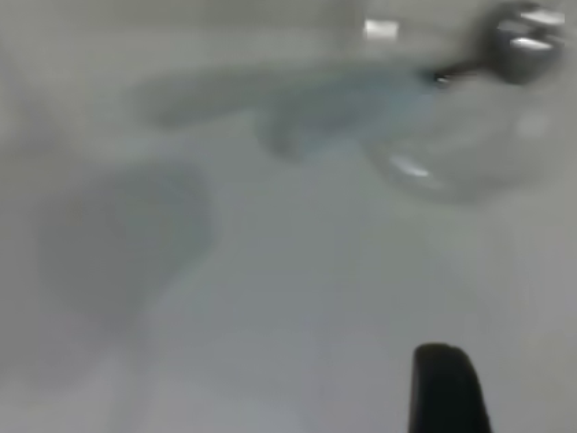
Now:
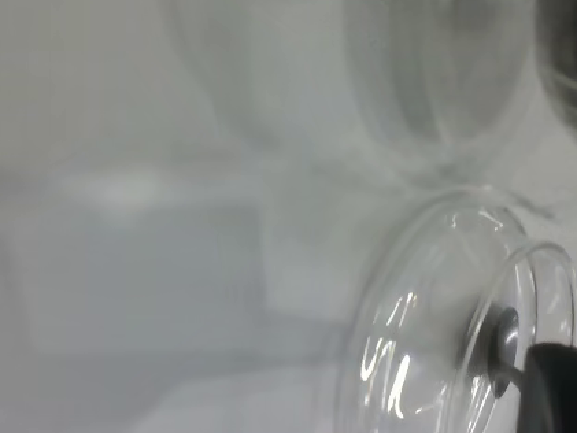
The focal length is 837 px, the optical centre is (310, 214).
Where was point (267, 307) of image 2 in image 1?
[284, 0]
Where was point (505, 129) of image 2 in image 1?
out of view
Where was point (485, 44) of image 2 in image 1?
out of view
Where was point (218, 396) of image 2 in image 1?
[254, 66]
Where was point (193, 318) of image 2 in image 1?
[220, 5]
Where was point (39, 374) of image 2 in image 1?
[107, 36]
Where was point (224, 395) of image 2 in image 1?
[259, 65]
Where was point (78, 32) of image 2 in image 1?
out of view
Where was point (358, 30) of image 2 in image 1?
out of view
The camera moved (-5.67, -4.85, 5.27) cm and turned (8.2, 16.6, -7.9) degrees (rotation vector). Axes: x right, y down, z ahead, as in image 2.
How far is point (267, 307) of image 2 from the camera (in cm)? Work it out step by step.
In image 1: (284, 0)
Lens distortion: small
Without the rotation = (284, 0) rotated by (-8.2, -16.6, 7.9) degrees = (59, 99)
Shift in x = 59 - 267 = -208 px
Pixels from centre = 59 - 310 = -251 px
Depth = (focal length × move right - pixels from centre × move ahead) / shift = (837 × (-5.67) - (-251) × 5.27) / (-208) = (-4745.79 - (-1322.77)) / (-208) = -3423.02 / (-208) = 16.5 cm
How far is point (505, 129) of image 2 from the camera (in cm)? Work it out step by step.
In image 1: out of view, so can't triangulate
Depth ≈ 23.4 cm
